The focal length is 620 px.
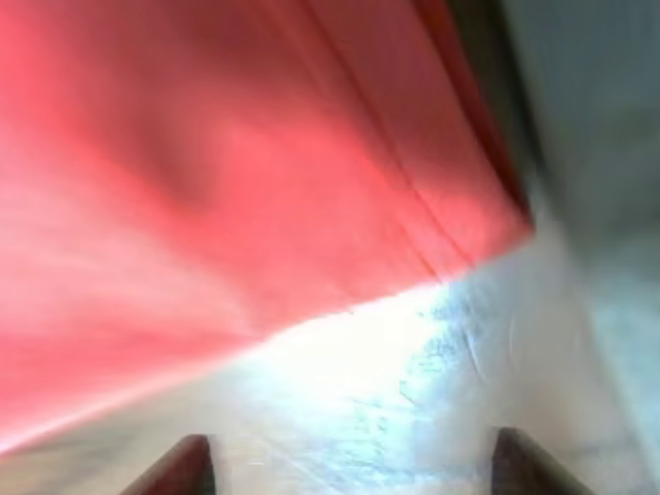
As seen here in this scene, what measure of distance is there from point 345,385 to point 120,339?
1.91 inches

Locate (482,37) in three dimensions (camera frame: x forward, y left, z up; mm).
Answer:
(96, -24, 33)

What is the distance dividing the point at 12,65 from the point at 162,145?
2.6 cm

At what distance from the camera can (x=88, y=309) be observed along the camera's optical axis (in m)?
0.12

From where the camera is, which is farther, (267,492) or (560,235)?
(267,492)

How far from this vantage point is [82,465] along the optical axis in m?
0.15

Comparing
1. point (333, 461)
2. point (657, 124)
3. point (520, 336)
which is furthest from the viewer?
point (333, 461)

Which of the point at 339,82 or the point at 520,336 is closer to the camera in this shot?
the point at 339,82

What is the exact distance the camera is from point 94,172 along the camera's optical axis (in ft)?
0.35

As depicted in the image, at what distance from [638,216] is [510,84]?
3.5cm

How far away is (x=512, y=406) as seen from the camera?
13.9 centimetres

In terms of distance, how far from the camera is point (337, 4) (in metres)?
0.09

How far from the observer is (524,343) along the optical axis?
12.9cm

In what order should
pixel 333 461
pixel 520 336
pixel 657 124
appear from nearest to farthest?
1. pixel 657 124
2. pixel 520 336
3. pixel 333 461

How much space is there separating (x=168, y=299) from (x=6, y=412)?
50mm

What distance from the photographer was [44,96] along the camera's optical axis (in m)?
0.10

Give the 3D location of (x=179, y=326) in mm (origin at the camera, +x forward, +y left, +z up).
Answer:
(128, 31, -16)

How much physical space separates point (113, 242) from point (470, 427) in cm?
8.9

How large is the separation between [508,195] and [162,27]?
0.212ft

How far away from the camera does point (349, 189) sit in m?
0.11

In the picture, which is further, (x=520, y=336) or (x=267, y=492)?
(x=267, y=492)

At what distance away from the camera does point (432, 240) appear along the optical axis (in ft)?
0.38

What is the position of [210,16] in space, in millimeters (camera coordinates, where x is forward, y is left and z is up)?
(95, 18, 35)
